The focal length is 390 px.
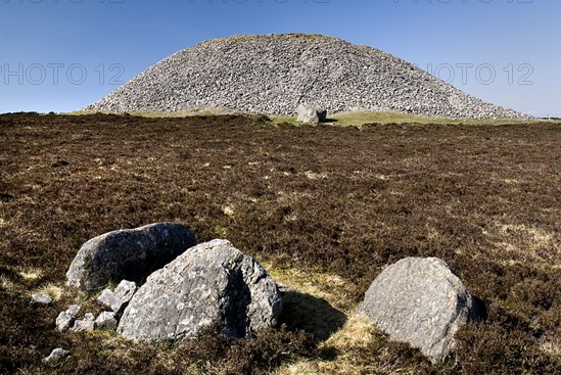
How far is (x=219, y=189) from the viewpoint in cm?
1986

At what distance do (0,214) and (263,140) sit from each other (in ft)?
85.2

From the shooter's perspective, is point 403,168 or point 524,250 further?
point 403,168

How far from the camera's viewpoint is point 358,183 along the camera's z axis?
21.8 metres

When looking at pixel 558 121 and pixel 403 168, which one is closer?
pixel 403 168

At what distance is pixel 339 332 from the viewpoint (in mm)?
8421

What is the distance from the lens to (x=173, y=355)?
23.7 ft

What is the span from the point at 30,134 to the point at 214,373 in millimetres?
41295

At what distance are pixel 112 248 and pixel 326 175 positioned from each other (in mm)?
16122

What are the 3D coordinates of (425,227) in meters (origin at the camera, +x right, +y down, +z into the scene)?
(5.66, 1.55, 15.07)

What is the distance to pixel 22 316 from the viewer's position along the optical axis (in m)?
8.17

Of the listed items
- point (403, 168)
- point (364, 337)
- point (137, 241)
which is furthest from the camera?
point (403, 168)

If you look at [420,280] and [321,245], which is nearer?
[420,280]

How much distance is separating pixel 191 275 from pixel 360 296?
14.5 ft

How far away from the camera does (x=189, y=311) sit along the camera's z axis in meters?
7.66

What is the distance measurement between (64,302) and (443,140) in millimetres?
40244

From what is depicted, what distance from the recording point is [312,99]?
7406 cm

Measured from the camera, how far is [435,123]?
58.4 meters

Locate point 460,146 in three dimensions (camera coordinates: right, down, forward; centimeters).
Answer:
(1744, -397, 3730)

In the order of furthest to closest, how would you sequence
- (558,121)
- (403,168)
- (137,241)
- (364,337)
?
(558,121) > (403,168) > (137,241) > (364,337)

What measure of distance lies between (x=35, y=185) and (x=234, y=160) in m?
12.2

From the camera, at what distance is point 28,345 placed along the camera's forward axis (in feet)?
23.8

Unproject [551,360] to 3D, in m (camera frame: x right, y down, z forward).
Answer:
(5.15, 3.28, 7.31)
